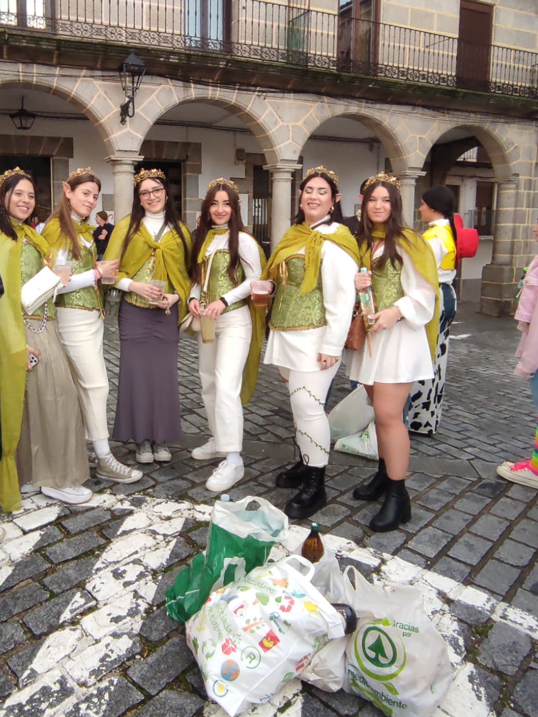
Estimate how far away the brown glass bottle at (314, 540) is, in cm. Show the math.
Endpoints: (318, 525), (303, 557)
Physical size ≈ 13.5 cm
Size in the image = √((318 − 303)² + (557 − 525)²) = 35 px
Focal length ≈ 550 px
Distance from the camera = focal length × physical size / size in the image = 550 × 13.5 / 35 = 212.1 cm
